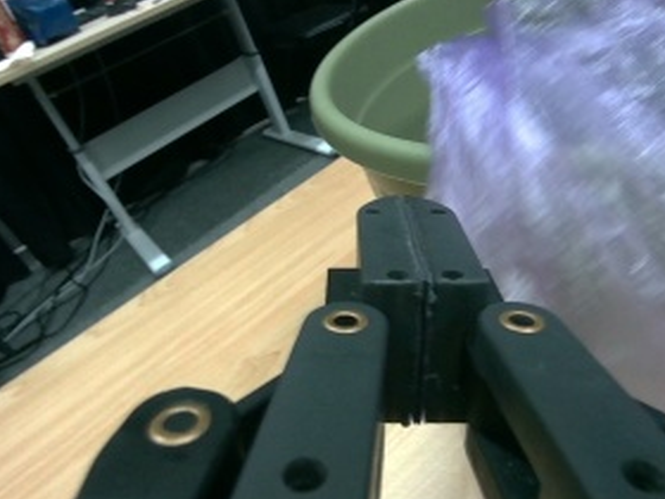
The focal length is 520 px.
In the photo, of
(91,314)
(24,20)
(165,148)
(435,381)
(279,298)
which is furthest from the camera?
(165,148)

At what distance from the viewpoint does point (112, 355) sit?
440 mm

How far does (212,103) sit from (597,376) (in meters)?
2.131

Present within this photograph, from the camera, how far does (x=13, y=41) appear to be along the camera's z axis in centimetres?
135.7

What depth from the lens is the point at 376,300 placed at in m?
0.085

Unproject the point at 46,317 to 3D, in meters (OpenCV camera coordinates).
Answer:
(-0.949, 0.224, 1.760)

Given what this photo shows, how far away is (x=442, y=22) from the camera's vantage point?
284 mm

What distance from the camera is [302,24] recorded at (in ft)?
6.597

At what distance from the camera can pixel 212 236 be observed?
1831mm

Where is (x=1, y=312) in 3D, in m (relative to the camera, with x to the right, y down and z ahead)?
(-1.165, 0.221, 1.870)

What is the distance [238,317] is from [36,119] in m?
1.765

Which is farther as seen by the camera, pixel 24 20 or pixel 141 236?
pixel 141 236

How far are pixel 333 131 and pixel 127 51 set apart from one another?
2012 millimetres

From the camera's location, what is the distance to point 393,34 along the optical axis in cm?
27.0

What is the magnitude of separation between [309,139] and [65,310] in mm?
1095

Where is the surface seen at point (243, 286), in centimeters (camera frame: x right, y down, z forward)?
(-7.7, 3.2, 45.8)

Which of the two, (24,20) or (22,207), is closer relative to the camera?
(24,20)

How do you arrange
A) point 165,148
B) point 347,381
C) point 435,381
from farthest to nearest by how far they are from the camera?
point 165,148
point 435,381
point 347,381

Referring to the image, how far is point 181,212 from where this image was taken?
2.037m

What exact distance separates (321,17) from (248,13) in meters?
0.365

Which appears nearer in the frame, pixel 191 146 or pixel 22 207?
pixel 22 207

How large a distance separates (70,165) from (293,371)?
2.132m

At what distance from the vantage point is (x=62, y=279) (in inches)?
75.69
